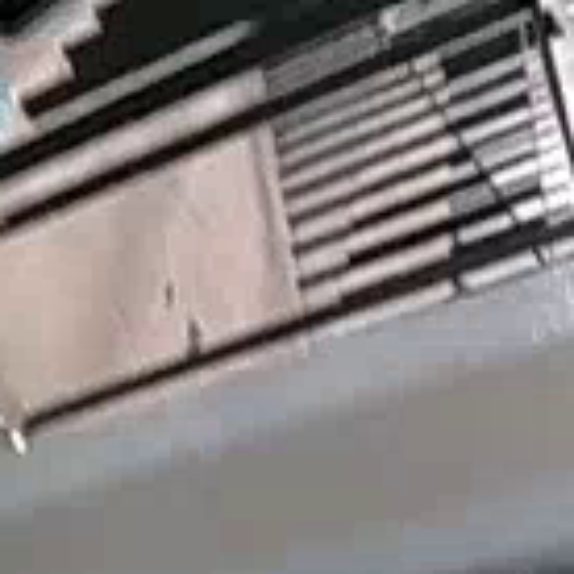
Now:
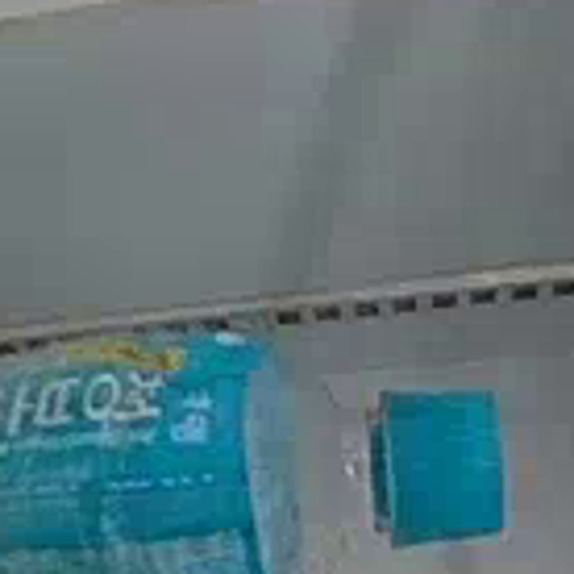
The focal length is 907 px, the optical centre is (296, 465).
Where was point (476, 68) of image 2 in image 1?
out of view
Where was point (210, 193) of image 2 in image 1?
out of view
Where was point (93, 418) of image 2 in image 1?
out of view
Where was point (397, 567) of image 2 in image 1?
out of view
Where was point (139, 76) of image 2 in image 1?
out of view
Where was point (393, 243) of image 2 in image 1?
out of view
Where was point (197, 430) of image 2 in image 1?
out of view
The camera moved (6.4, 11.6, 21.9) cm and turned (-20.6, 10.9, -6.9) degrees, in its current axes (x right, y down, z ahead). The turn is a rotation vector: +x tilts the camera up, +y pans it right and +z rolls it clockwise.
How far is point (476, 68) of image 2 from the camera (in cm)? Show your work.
In image 1: out of view, so can't triangulate
Depth by eye ≈ 23.9 cm
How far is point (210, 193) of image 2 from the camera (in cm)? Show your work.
In image 1: out of view, so can't triangulate
Depth by eye ≈ 28.0 cm
